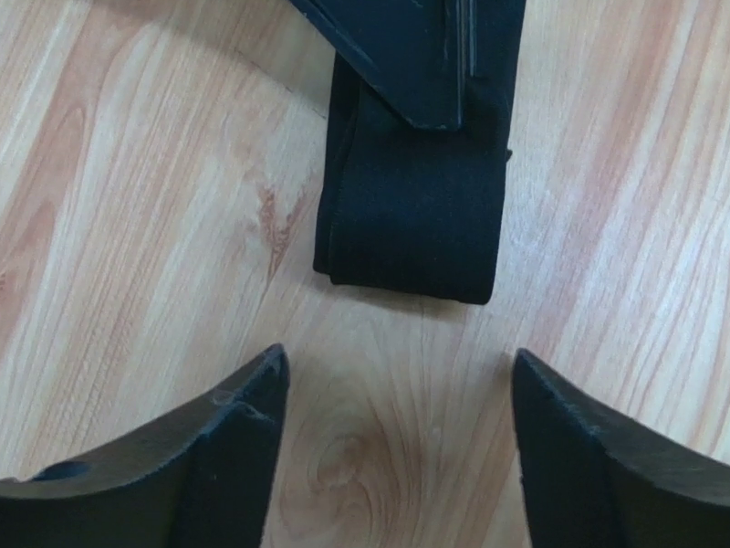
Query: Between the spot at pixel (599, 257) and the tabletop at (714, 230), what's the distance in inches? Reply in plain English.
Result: ~1.3 inches
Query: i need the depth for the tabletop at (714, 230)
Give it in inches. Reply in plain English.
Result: The tabletop at (714, 230) sits about 6.0 inches away.
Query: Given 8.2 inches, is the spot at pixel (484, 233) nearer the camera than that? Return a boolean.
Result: True
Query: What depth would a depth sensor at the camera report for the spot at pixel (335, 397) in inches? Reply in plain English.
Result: Maybe 6.0 inches.
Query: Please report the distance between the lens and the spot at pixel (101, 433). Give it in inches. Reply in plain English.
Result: Around 6.2 inches.
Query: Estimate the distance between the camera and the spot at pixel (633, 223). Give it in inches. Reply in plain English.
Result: Depth: 6.0 inches.
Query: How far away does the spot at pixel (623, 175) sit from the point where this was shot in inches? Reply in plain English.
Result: Somewhere near 6.1 inches.
